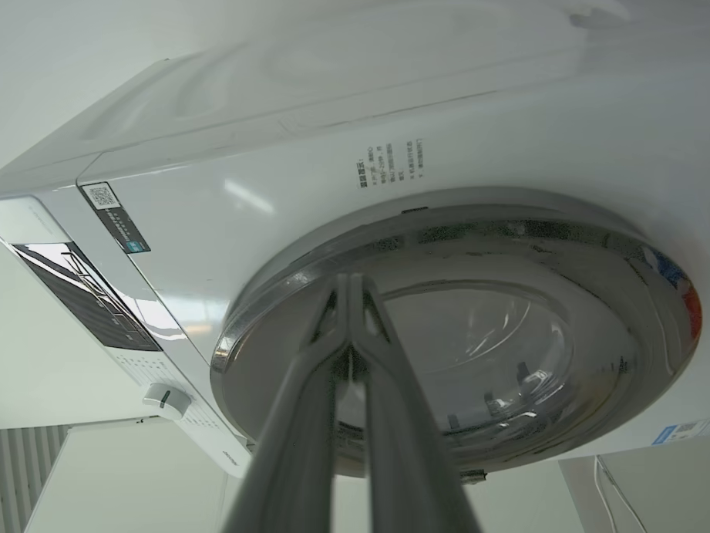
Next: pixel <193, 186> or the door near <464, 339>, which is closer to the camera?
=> That's pixel <193, 186>.
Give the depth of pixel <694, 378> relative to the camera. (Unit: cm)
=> Estimated at 47.6 centimetres.
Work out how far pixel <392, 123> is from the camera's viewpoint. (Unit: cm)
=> 25.2 centimetres from the camera.
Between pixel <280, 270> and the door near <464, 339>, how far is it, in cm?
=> roughly 26.6 centimetres
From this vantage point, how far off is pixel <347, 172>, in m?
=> It's roughly 0.274 metres from the lens.
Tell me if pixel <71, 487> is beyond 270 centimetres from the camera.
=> no
